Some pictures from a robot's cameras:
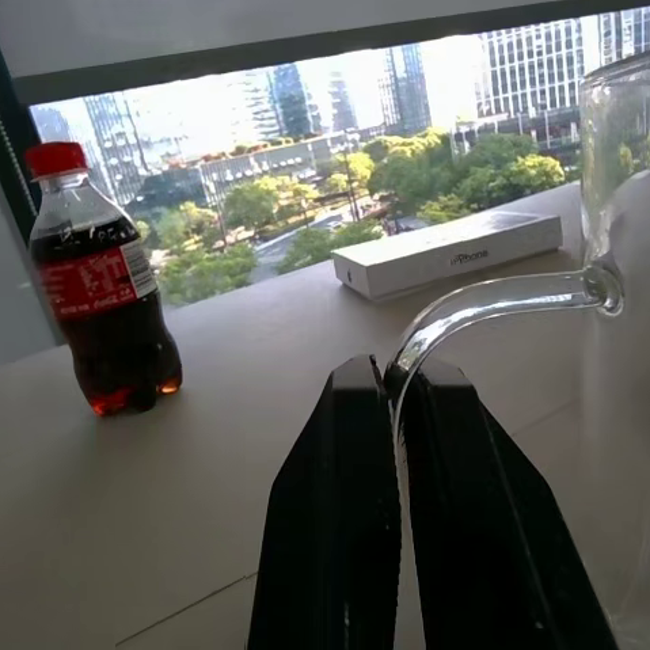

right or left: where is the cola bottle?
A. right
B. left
B. left
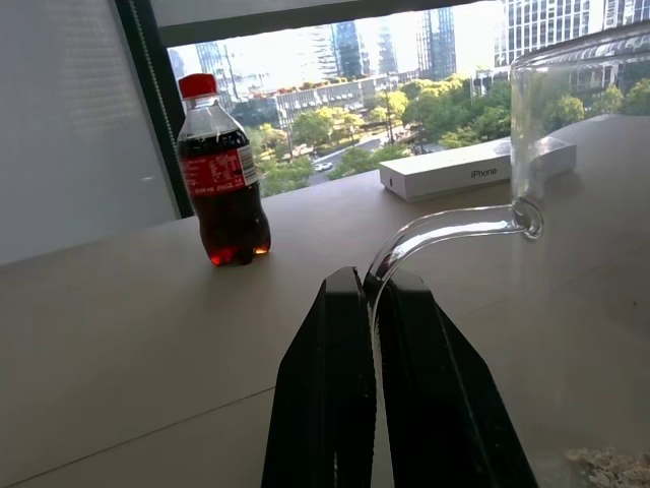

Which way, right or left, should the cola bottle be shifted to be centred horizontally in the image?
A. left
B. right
B. right
